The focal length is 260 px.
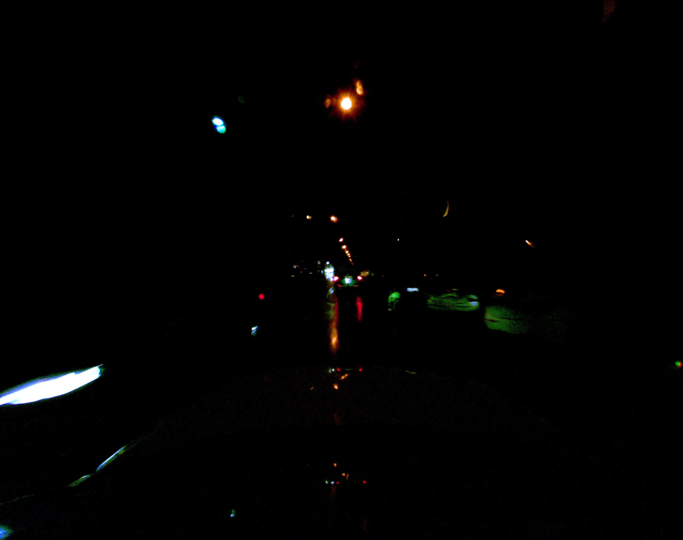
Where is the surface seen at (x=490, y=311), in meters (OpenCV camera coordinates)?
(2.61, 0.76, 4.63)

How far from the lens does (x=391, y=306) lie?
893 cm

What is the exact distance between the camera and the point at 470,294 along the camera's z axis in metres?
6.44

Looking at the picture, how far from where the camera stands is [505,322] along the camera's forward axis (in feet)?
14.3

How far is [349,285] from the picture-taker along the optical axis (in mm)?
17169

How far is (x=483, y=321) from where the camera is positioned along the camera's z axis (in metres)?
4.64

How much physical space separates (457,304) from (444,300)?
1.50ft

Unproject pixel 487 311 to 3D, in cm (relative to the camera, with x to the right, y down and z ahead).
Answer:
(258, 77, 467)

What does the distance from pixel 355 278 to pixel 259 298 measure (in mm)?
11361

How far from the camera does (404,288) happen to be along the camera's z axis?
32.6ft

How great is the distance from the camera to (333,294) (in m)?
15.0

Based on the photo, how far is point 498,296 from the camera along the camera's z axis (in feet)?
14.8

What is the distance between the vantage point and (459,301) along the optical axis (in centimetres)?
661

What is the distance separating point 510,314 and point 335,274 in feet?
44.0

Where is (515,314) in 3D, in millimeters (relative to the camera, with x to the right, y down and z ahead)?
(2832, 754, 4289)
